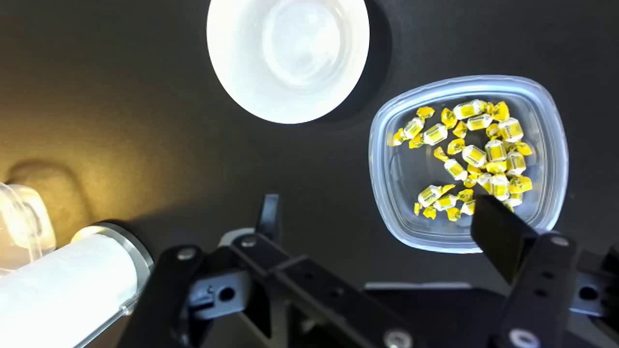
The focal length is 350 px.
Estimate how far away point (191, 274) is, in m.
0.100
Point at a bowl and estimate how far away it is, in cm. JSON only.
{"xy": [287, 96], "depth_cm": 39.9}
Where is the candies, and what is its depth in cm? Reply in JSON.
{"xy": [495, 150], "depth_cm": 36.9}
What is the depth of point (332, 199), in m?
0.452
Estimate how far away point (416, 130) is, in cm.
38.7
